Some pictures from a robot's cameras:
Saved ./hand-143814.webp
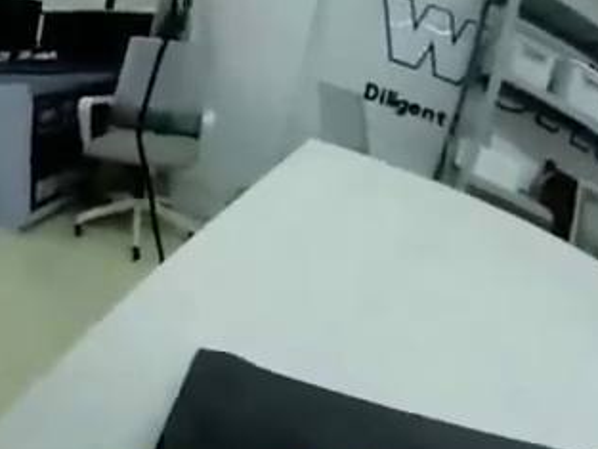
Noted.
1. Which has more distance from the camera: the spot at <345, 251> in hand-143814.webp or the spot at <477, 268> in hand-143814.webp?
The spot at <477, 268> in hand-143814.webp is further away.
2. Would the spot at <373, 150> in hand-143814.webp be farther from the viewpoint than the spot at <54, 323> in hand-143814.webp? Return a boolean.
True
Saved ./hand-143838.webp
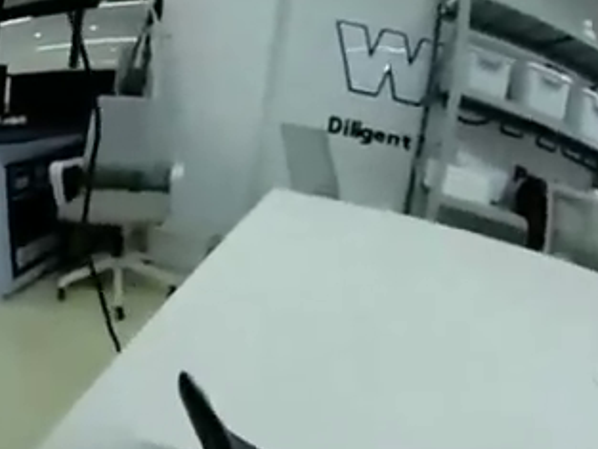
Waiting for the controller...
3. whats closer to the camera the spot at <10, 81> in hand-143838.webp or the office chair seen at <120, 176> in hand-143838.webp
The closer one is the office chair seen at <120, 176> in hand-143838.webp.
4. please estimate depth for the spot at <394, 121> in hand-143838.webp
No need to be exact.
Maybe 240 cm.
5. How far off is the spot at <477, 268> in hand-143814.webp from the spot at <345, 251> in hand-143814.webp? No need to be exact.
Somewhere around 17 cm.
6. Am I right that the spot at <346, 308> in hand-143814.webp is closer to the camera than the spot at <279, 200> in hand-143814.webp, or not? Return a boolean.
True
